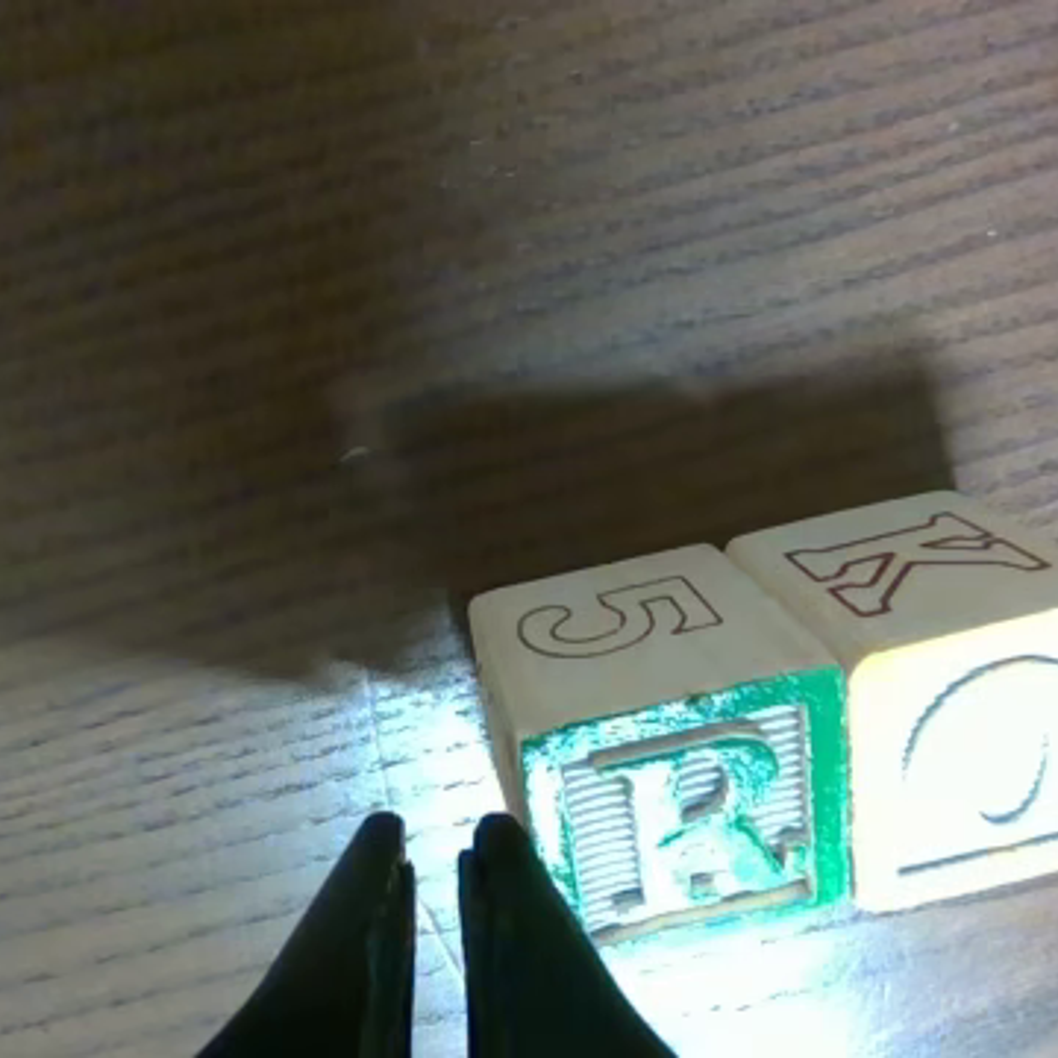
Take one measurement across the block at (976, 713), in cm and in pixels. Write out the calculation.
Real span ~ 4.1 cm
Edges: (923, 495), (1017, 880)
Span in pixels = sqrt((1017 - 923)**2 + (880 - 495)**2) = 396 px
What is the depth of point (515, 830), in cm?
8.9
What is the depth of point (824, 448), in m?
0.109
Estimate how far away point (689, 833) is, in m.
0.086
